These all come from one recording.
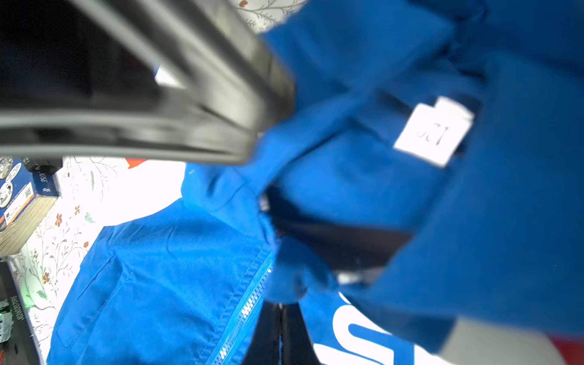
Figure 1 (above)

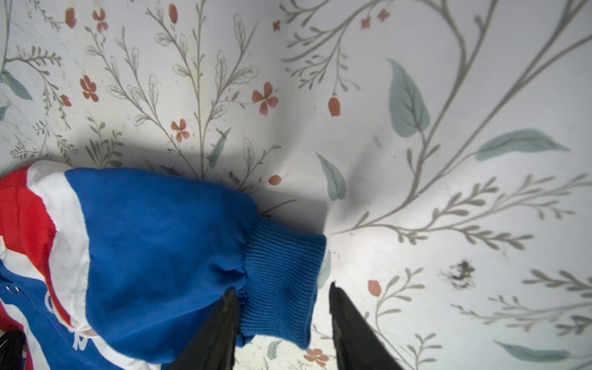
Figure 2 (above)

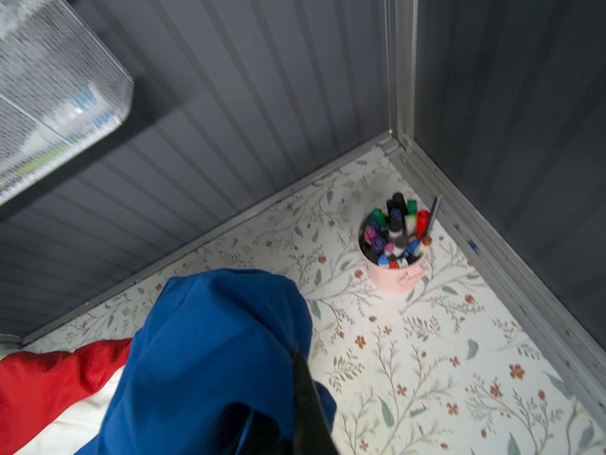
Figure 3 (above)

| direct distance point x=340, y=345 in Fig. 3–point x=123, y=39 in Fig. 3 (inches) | 20.2 |
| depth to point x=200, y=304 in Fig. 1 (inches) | 7.0 |
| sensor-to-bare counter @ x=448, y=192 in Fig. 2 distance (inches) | 3.8 |
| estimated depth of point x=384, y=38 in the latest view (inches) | 16.5 |
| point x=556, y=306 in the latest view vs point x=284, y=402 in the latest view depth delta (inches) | 12.0 |
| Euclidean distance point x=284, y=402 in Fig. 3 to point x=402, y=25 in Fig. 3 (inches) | 20.1 |
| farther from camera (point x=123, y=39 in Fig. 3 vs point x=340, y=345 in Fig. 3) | point x=340, y=345 in Fig. 3 |
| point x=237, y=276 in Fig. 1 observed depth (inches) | 6.8 |
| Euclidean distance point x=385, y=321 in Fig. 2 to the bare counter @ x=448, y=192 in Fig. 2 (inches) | 3.3 |
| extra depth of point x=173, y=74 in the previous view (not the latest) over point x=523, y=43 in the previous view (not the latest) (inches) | 1.9 |
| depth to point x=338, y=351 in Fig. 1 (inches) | 5.6 |
